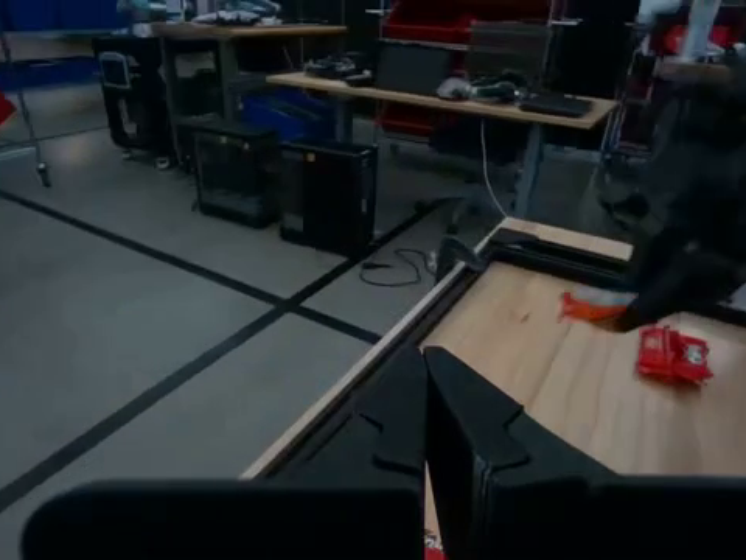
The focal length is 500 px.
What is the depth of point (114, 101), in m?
3.786
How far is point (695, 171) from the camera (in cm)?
33.4
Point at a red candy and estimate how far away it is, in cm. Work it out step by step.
Position in the image: (675, 353)
Endpoints: (637, 352), (706, 359)
Apparent span = sqrt((706 - 637)**2 + (359 - 352)**2) = 69 px
True span ~ 6.9 cm
Depth = focal length * true span / apparent span = 500 * 6.9 / 69 = 50.0 cm
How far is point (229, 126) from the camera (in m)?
2.868
